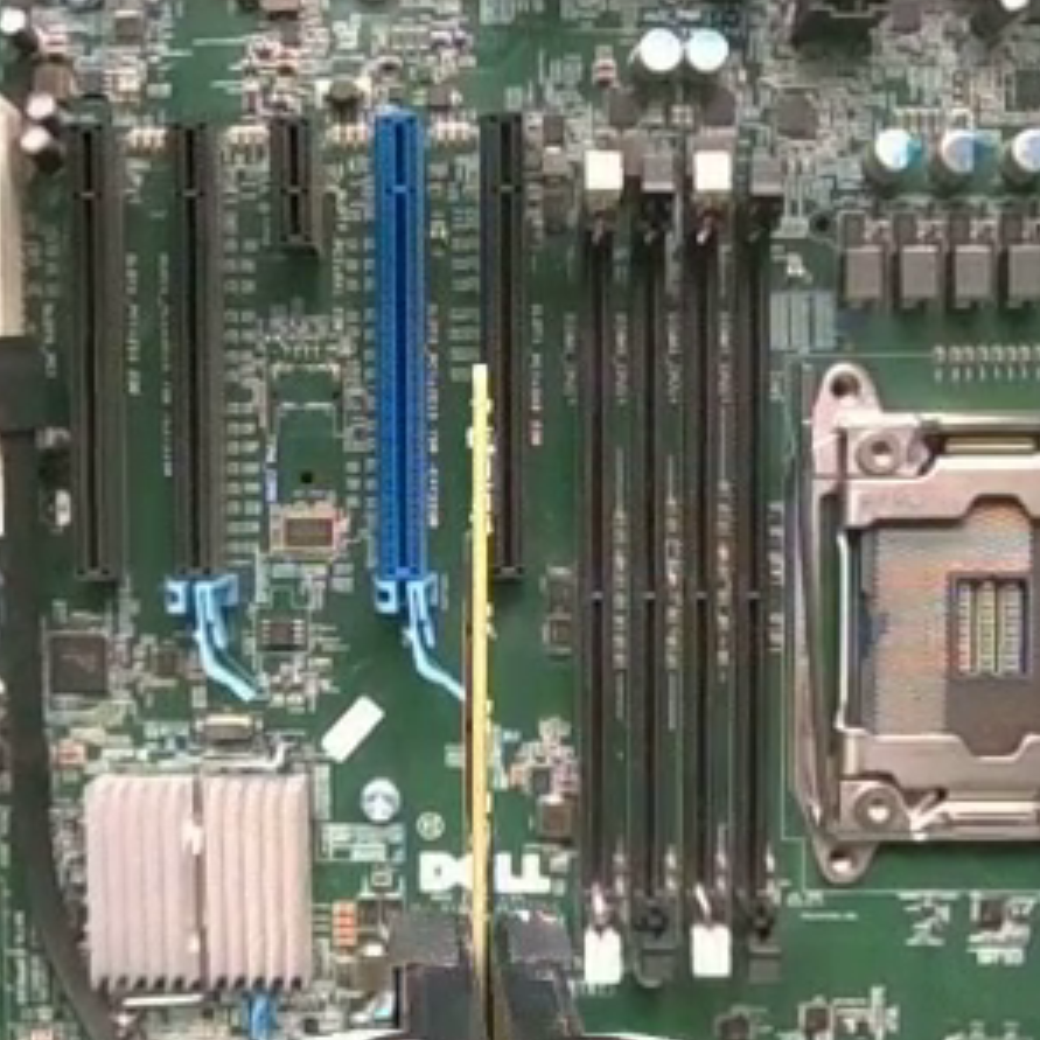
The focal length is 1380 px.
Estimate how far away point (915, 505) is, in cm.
26.8
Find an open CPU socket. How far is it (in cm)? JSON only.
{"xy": [992, 593], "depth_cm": 27.1}
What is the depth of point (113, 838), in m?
0.272
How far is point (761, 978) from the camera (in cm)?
26.0
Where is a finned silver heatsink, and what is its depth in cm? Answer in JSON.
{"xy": [201, 880], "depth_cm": 27.6}
